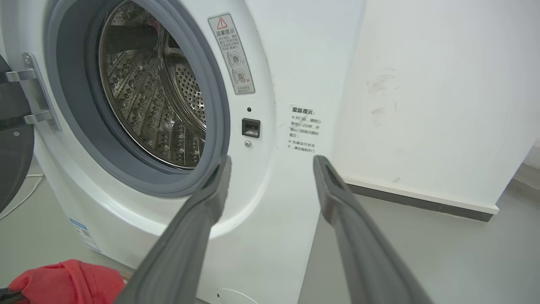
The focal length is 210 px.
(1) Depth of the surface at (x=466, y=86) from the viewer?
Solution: Approx. 62.6 cm
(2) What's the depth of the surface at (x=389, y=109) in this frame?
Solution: Approx. 73.7 cm
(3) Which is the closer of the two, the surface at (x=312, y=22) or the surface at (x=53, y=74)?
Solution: The surface at (x=312, y=22)
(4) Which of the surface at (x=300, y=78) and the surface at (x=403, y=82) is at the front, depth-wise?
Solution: The surface at (x=300, y=78)
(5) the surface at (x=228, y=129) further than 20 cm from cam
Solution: Yep
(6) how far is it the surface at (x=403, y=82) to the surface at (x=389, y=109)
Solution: Approx. 10.1 cm
